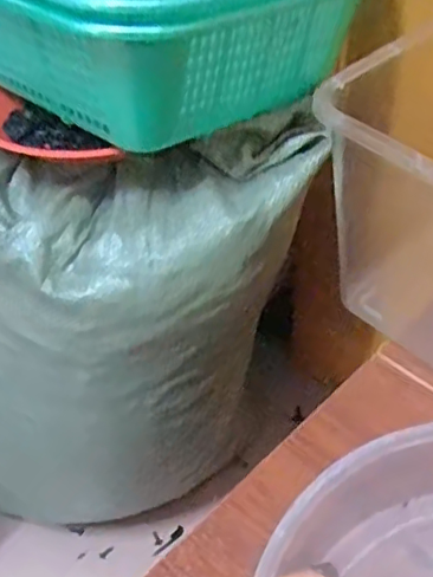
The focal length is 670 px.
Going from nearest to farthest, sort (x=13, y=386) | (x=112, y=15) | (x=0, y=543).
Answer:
(x=112, y=15)
(x=13, y=386)
(x=0, y=543)

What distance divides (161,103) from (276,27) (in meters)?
0.10

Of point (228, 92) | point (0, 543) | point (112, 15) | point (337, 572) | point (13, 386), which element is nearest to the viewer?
point (337, 572)

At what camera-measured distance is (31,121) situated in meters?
0.58

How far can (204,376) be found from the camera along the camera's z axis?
24.40 inches

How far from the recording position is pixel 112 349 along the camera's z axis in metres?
0.55

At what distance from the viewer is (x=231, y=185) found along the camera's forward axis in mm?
558

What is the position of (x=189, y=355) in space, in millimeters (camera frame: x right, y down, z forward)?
(-23, 59, 588)

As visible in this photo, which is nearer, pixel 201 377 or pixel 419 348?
pixel 419 348

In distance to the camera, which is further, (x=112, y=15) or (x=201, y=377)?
(x=201, y=377)

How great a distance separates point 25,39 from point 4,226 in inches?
5.42

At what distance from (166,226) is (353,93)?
0.775ft

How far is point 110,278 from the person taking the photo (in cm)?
52.5

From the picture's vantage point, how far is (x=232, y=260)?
544 millimetres

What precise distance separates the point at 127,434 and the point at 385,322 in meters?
0.31

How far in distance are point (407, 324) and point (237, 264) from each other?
0.508 feet

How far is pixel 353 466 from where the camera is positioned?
31.0cm

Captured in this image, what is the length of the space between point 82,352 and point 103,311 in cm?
5.5

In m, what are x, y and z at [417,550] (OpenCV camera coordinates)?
(0.099, 0.129, 0.321)

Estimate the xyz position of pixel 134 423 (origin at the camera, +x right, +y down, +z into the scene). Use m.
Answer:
(-0.079, 0.130, 0.635)

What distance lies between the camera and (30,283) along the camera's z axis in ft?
1.76

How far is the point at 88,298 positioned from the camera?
530mm

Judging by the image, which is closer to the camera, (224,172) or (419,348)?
(419,348)
